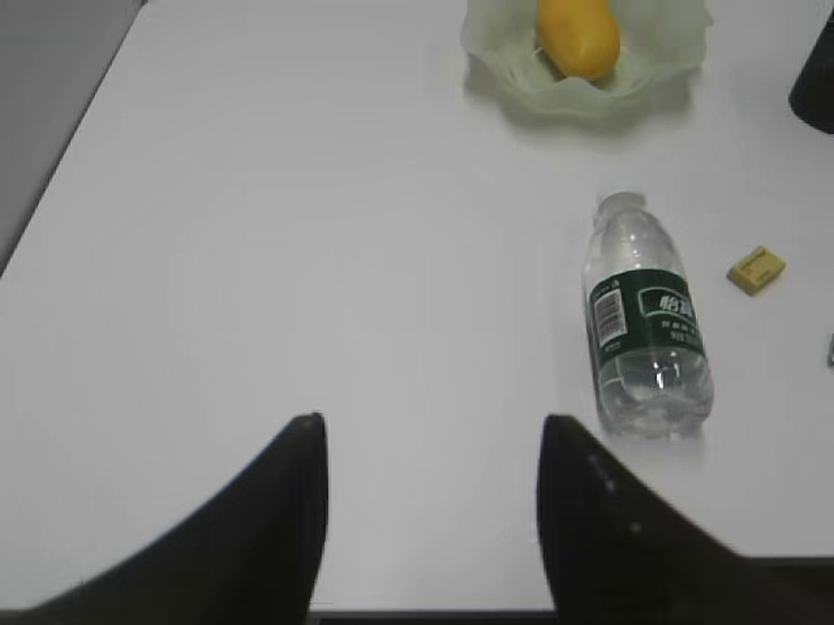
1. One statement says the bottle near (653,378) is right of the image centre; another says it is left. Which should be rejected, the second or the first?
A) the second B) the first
A) the second
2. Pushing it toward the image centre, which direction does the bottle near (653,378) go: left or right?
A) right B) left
B) left
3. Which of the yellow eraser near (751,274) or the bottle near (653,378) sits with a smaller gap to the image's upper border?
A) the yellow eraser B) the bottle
A) the yellow eraser
